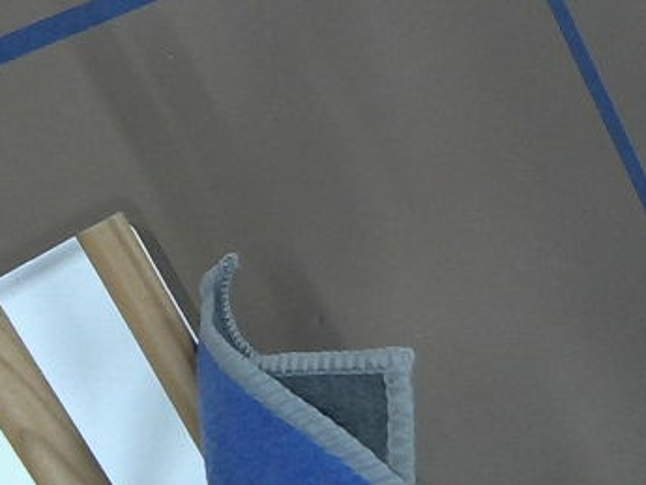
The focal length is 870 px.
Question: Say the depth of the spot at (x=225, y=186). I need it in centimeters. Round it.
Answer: Around 37 cm

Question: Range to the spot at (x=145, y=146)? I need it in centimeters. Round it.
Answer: Around 36 cm

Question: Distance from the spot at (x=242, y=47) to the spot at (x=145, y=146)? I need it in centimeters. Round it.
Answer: Around 6 cm

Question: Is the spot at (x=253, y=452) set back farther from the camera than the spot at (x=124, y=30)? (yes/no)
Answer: No

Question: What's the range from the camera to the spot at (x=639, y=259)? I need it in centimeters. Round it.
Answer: Around 46 cm

